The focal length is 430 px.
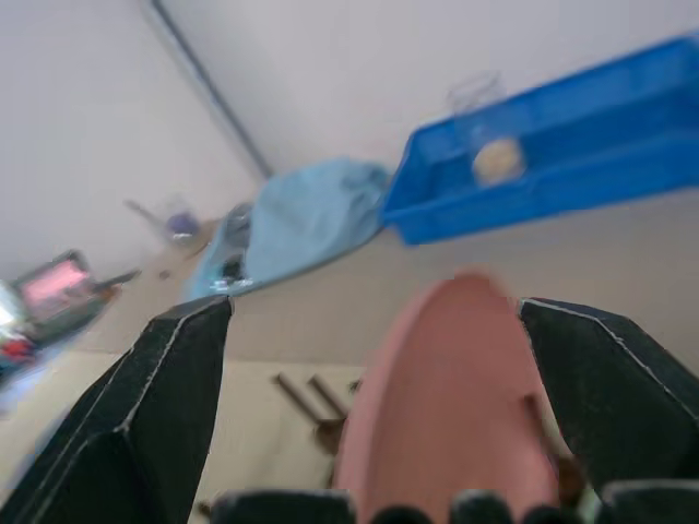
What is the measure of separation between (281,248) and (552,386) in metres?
0.599

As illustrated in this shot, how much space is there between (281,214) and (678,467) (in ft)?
2.181

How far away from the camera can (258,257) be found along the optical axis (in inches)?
26.78

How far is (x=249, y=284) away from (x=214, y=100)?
1.504 feet

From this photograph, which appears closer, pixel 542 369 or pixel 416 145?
pixel 542 369

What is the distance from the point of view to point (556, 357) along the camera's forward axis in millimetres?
87

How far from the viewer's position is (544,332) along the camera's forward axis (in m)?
0.091

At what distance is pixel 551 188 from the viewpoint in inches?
18.26

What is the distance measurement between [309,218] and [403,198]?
16.3 centimetres

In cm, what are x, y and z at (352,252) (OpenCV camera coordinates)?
(1.3, -1.3, 62.8)

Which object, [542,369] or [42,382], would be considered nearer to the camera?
[542,369]

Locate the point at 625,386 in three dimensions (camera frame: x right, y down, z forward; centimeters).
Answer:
(4.4, 2.0, 6.7)

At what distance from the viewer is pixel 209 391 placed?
3.28 inches

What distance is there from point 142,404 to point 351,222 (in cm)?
57.0

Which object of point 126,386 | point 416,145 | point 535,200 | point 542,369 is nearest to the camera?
point 126,386

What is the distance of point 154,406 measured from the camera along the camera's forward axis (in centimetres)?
6.3

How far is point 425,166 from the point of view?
663 mm

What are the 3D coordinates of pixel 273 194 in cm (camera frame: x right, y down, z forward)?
(-11.7, -11.2, 72.3)

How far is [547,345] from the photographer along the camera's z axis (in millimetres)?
90

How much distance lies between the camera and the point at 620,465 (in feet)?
0.225

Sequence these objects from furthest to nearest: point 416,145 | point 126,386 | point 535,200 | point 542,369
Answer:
point 416,145 > point 535,200 > point 542,369 > point 126,386

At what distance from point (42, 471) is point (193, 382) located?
2.6cm

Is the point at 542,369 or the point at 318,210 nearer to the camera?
the point at 542,369
